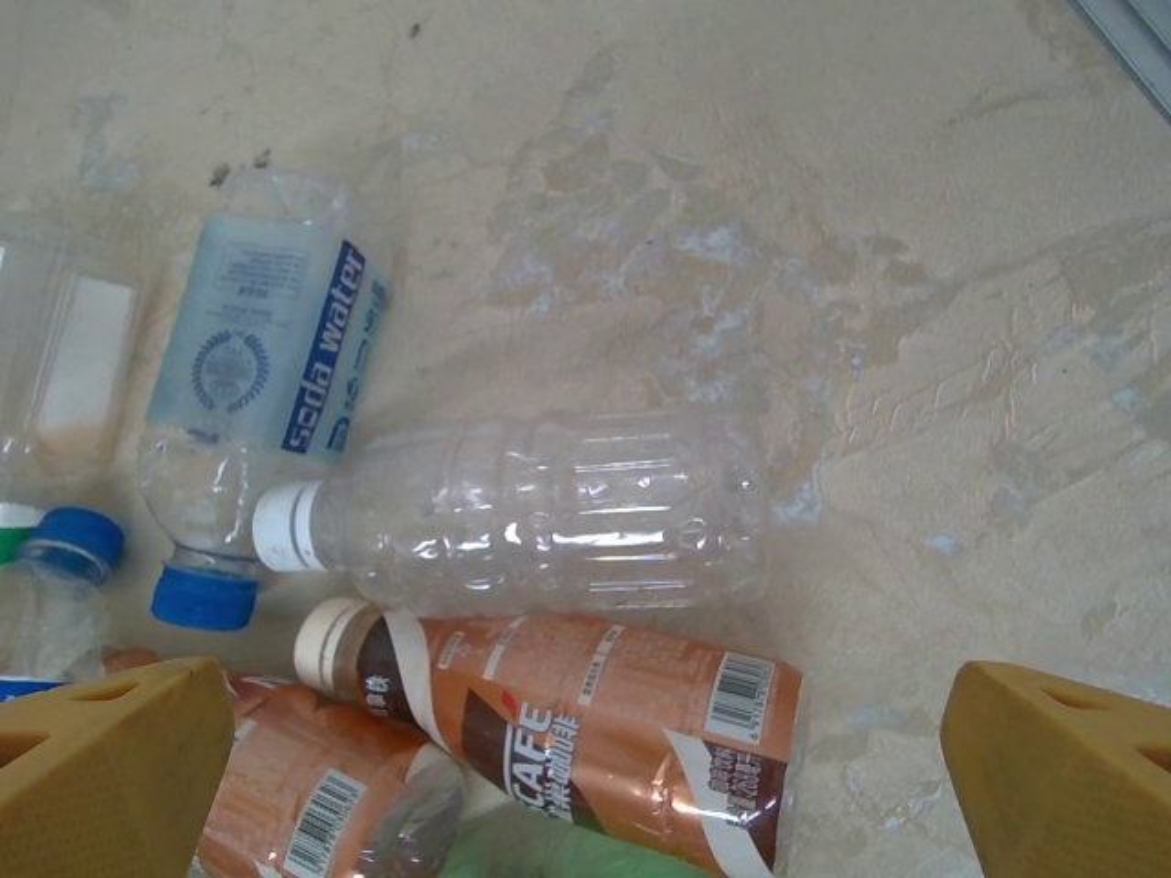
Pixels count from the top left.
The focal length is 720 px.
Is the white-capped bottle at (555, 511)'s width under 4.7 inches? yes
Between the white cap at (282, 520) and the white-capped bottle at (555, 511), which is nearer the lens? the white-capped bottle
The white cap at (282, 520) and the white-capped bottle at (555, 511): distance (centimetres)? 9.5 centimetres
